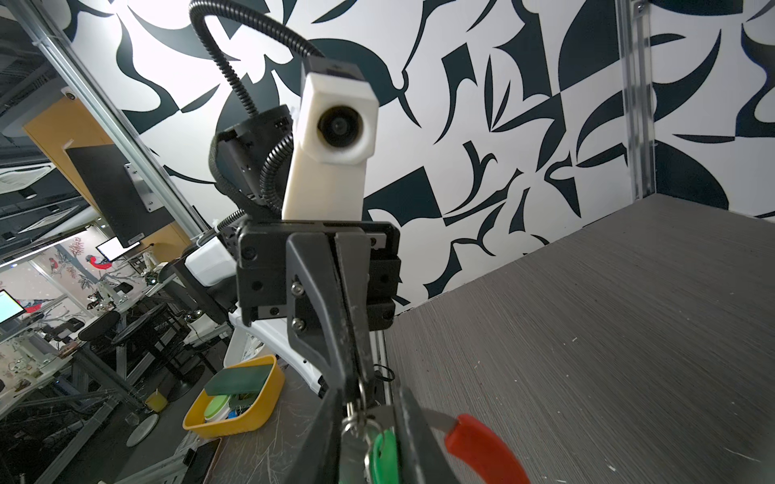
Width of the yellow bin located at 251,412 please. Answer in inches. 10.1in
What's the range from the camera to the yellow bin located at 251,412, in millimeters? 592mm
